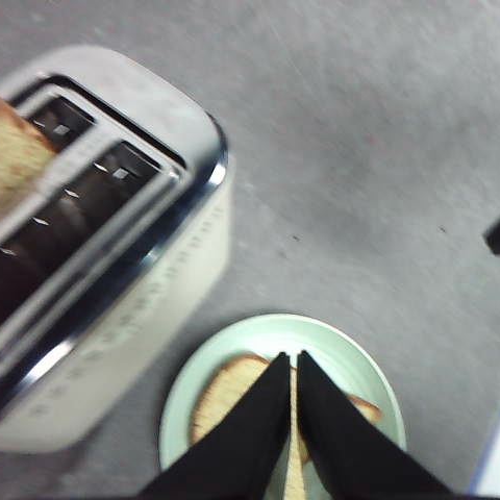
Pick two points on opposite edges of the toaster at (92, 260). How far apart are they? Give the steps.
True size ~ 28.6 cm
Edge pixels: (92, 46), (92, 427)
Size in the image = 427 - 46 = 381 px
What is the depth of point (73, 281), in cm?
26.1
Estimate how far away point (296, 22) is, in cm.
62.8
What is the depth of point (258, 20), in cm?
62.0
